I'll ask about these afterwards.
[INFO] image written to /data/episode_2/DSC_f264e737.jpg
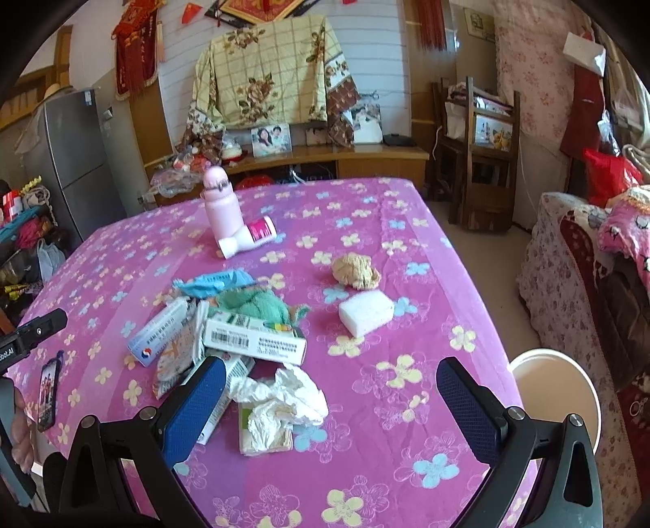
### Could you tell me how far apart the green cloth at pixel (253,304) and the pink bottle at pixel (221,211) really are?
24.3 centimeters

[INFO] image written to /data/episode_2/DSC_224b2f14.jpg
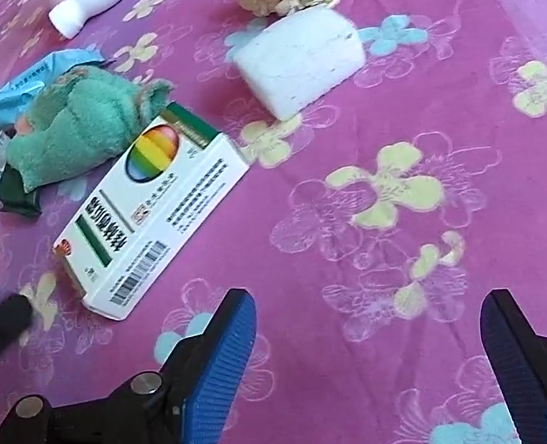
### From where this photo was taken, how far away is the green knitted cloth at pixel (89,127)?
22.4 centimeters

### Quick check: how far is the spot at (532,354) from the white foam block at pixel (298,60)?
16.5 centimeters

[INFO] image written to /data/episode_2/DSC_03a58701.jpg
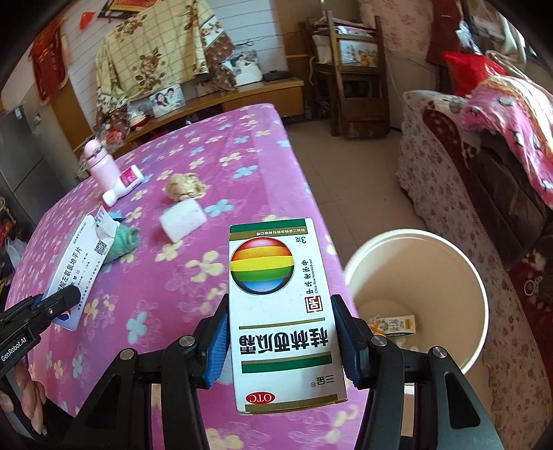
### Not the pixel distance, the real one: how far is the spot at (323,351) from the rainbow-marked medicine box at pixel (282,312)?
2.7 centimeters

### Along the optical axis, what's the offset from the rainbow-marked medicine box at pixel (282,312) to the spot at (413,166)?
59.3 centimeters

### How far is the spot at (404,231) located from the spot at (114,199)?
61.2 centimeters

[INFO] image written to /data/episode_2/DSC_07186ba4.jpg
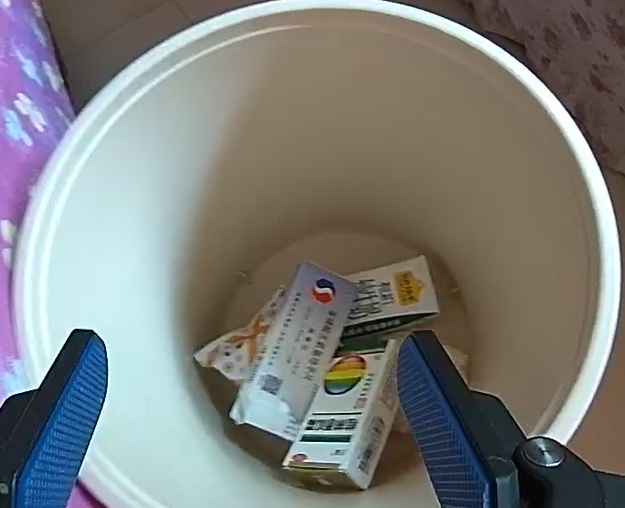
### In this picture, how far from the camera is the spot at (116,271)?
30.7 centimeters

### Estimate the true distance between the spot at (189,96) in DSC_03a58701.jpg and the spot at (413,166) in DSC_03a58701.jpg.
158.6 centimeters

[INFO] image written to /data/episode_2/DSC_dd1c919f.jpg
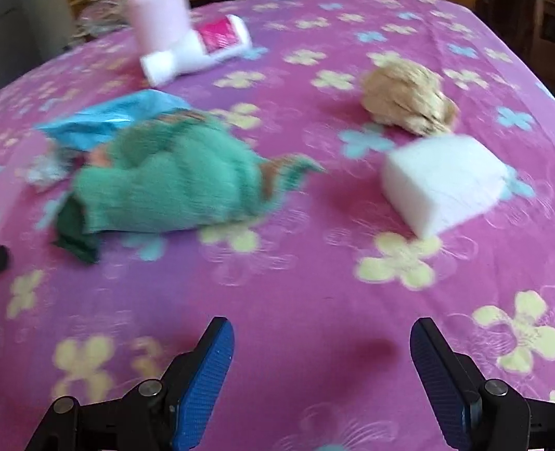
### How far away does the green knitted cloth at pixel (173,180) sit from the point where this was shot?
14.3 centimeters

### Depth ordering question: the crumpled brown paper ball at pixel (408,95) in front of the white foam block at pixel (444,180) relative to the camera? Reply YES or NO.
NO

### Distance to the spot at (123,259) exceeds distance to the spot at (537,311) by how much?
5.9 centimeters

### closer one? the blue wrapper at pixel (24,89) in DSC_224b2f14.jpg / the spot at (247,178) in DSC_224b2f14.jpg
the spot at (247,178) in DSC_224b2f14.jpg

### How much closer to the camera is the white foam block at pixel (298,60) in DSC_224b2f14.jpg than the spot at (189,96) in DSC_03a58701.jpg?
104.8 centimeters

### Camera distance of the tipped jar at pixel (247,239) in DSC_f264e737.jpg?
44.5 centimeters

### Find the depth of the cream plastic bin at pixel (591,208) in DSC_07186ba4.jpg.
21.2 centimeters

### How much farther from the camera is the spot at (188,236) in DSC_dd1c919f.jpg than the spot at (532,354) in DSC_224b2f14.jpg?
9.7 centimeters

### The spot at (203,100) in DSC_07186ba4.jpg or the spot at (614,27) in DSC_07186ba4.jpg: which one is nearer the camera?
the spot at (203,100) in DSC_07186ba4.jpg

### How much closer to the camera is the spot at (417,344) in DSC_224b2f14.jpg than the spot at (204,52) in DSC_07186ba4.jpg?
12.4 centimeters

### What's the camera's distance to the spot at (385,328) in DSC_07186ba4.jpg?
42.6 centimeters

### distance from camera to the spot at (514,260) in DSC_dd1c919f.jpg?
13.1 centimeters

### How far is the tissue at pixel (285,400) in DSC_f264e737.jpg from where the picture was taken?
19.1 centimeters

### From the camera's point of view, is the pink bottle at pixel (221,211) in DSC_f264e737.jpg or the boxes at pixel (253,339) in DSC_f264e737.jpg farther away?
the pink bottle

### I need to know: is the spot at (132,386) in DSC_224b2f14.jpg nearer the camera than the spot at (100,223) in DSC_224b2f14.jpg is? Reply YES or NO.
YES

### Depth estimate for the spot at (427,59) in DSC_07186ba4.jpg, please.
26.4 centimeters

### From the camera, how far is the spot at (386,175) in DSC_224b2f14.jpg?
18.4 centimeters

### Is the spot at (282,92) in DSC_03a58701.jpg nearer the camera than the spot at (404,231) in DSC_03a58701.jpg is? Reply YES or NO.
NO

